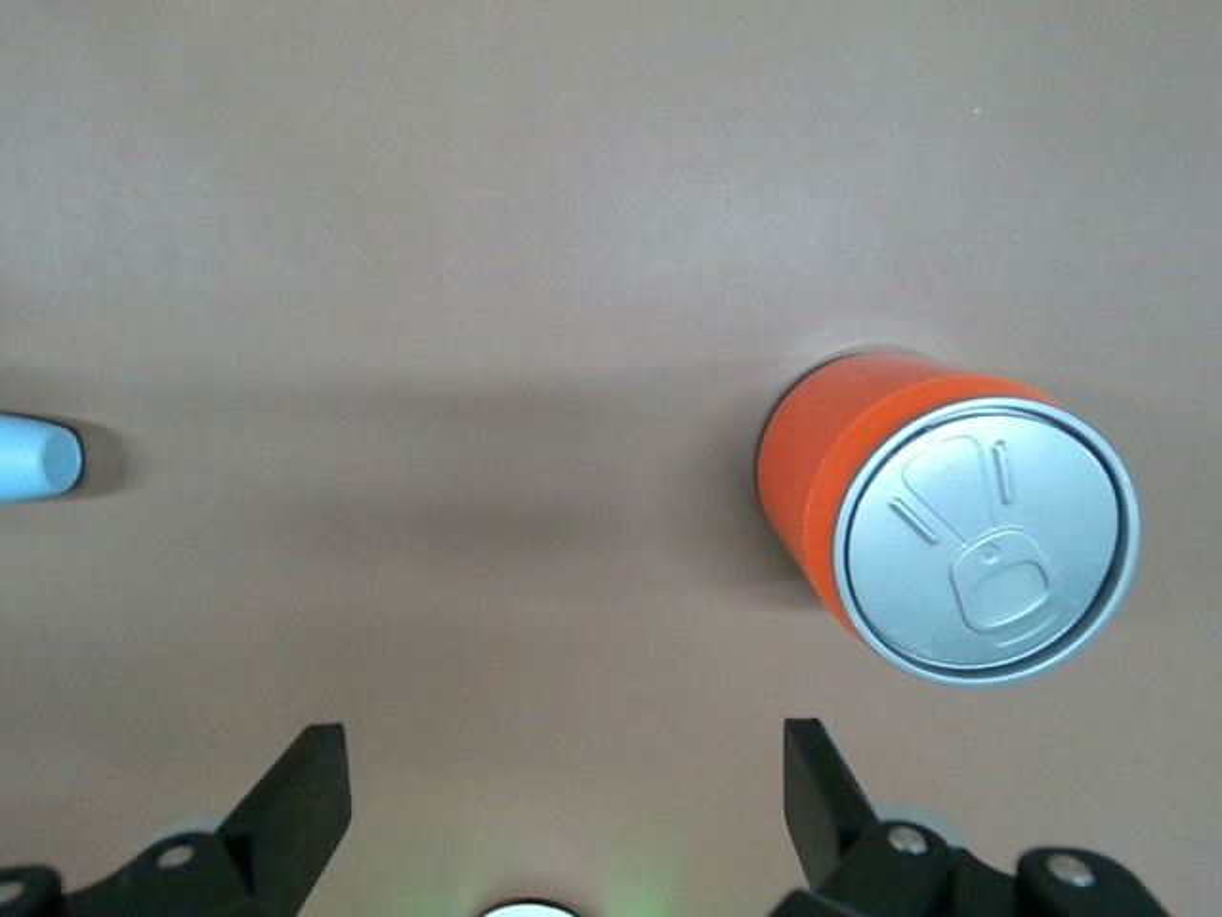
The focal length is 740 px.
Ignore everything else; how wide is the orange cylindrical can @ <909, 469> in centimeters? about 16 cm
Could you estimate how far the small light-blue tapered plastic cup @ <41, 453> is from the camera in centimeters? about 56 cm
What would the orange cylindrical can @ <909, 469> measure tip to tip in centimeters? about 24 cm
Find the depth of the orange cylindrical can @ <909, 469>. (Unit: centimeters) about 39 cm
